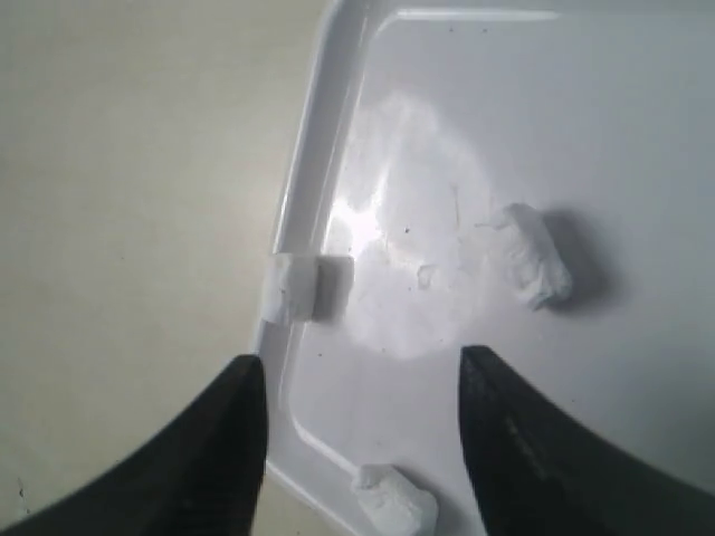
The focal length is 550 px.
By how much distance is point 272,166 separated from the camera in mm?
229

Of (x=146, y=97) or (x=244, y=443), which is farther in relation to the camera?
(x=146, y=97)

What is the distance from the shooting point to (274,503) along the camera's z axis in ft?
0.727

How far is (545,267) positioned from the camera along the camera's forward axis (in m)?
0.156

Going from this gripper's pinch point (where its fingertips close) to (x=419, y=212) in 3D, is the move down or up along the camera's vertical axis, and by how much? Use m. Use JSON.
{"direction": "up", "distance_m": 0.044}

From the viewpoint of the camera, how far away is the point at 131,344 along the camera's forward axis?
0.289 metres

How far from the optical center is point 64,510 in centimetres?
6.4

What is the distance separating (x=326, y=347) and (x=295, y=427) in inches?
1.37

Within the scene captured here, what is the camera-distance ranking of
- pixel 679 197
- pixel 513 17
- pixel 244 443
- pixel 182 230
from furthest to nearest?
pixel 182 230 > pixel 513 17 > pixel 679 197 > pixel 244 443

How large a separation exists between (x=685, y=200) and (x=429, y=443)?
0.103 m

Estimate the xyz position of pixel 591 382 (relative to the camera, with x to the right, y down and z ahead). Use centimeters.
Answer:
(6.4, 3.7, 15.0)

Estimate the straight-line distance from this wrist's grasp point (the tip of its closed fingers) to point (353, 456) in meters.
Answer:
0.086

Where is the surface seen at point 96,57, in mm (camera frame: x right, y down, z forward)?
(-151, -109, 323)

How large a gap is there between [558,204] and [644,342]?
0.042 metres

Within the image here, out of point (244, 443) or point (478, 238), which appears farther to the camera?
point (478, 238)

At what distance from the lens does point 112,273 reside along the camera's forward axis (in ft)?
0.993

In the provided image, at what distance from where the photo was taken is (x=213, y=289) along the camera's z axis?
0.819ft

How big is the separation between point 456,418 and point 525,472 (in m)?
0.097

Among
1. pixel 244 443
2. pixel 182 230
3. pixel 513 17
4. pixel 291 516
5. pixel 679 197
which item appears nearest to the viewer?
pixel 244 443

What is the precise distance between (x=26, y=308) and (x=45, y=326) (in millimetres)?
30

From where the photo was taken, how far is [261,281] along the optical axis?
230mm

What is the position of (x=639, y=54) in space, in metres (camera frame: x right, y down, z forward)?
(0.074, -0.050, 0.146)

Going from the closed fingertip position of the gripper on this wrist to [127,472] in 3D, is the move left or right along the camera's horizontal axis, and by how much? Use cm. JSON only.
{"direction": "left", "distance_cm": 3.2}

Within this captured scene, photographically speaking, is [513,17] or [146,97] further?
[146,97]

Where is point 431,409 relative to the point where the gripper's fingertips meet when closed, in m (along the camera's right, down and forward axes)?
(0.023, 0.019, 0.058)

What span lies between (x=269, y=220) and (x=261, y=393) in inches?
4.93

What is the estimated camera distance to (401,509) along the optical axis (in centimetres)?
16.7
